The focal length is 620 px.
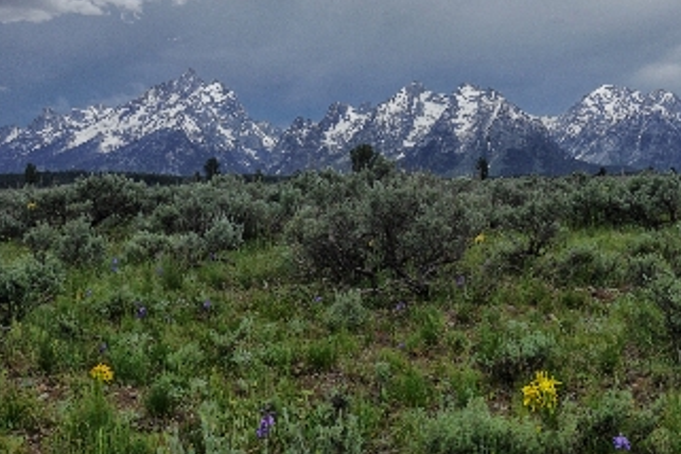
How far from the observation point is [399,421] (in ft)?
18.2

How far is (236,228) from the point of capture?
13708 mm

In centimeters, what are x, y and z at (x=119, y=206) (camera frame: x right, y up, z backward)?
(-630, 56, -1915)

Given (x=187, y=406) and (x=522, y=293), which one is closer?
(x=187, y=406)

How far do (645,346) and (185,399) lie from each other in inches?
201

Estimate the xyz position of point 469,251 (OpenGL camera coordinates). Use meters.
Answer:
(2.67, -0.51, -12.48)

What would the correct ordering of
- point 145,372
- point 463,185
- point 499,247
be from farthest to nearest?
point 463,185 → point 499,247 → point 145,372

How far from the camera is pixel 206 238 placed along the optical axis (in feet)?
40.2

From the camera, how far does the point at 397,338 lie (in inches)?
306

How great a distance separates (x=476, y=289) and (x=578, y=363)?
119 inches

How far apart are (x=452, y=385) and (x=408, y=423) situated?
3.52ft

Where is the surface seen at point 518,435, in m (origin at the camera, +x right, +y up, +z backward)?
(1.29, -1.51, -4.34)

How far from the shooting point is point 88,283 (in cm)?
1016

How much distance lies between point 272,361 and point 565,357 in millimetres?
3243

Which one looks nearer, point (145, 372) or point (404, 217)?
point (145, 372)

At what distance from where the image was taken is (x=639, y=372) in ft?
20.6

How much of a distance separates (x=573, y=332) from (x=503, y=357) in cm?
171

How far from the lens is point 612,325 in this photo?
24.9ft

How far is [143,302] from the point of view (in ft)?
29.4

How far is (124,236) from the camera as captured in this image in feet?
54.0

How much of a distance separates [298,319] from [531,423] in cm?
410

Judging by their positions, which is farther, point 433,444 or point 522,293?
point 522,293

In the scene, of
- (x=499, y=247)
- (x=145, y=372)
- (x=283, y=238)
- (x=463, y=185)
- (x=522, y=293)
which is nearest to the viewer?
(x=145, y=372)
